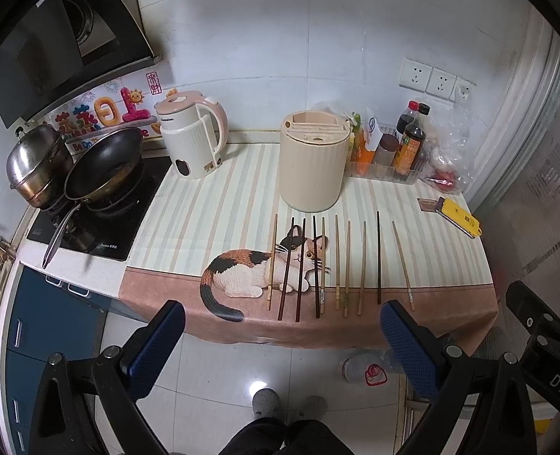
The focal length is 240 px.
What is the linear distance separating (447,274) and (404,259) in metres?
0.124

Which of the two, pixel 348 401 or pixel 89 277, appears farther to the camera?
pixel 348 401

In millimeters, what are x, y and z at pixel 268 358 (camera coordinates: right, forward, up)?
(-57, 998, -628)

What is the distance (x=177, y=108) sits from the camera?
0.462 meters

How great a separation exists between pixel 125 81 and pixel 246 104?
41.9cm

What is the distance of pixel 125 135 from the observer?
1.917 feet

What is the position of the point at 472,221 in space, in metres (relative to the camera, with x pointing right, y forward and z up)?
(0.549, 0.501, 0.021)

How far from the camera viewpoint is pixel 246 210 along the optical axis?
1.827ft

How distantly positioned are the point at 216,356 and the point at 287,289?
2.725 ft

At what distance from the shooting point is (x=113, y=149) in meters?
0.594

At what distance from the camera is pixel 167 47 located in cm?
43.9

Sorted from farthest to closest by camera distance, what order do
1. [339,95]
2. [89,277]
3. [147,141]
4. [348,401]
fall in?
[348,401] → [147,141] → [339,95] → [89,277]

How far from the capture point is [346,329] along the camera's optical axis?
404 mm

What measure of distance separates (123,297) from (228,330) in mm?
248

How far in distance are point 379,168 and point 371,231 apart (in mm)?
189

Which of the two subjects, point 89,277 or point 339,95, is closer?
point 89,277

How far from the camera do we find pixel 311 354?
1002 mm

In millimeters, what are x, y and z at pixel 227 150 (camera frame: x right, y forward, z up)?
(-165, 700, 244)

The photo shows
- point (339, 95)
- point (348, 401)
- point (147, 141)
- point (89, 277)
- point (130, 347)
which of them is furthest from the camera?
point (348, 401)

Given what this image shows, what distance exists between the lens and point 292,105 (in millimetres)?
603

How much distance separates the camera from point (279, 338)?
46.3 cm

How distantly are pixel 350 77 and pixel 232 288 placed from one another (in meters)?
0.587
